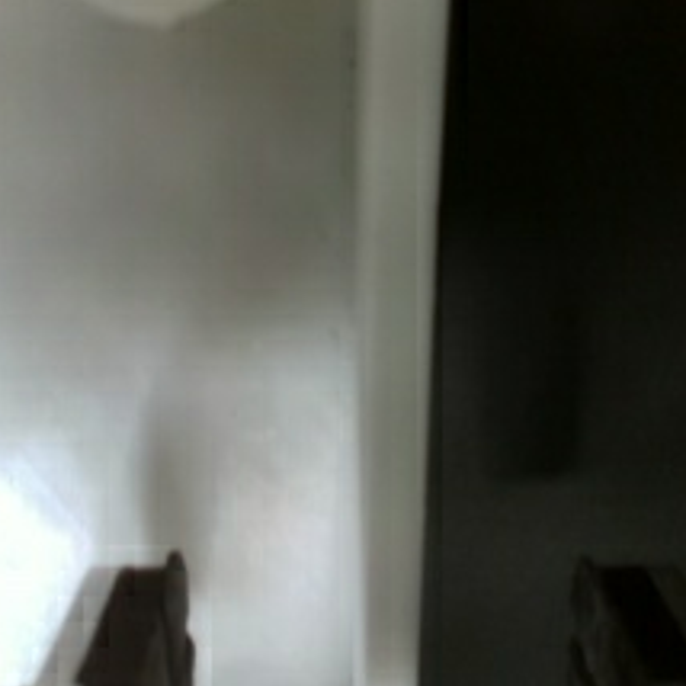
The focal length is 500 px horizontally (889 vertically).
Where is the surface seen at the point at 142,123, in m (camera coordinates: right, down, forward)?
(-0.029, -0.018, 0.074)

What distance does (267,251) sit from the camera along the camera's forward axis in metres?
0.072

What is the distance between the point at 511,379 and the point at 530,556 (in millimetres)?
22

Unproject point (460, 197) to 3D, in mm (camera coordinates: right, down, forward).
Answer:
(18, -13, 79)

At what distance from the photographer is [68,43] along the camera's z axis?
7.3 centimetres

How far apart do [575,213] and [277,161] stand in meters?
0.049

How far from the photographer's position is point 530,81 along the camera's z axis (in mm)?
77

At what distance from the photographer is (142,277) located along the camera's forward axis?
7.2 cm

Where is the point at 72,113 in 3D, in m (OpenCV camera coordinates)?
(-0.038, -0.018, 0.072)

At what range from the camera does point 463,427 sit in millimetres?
88

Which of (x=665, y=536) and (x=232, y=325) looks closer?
(x=232, y=325)

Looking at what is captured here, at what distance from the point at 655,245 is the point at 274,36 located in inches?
2.55

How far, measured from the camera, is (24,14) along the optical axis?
71mm

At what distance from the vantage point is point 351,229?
0.234 ft

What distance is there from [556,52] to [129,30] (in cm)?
6.2

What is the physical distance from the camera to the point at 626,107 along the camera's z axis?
0.079m

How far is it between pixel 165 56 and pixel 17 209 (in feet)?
0.076

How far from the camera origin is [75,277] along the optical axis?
72mm

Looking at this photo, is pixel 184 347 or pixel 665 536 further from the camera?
pixel 665 536
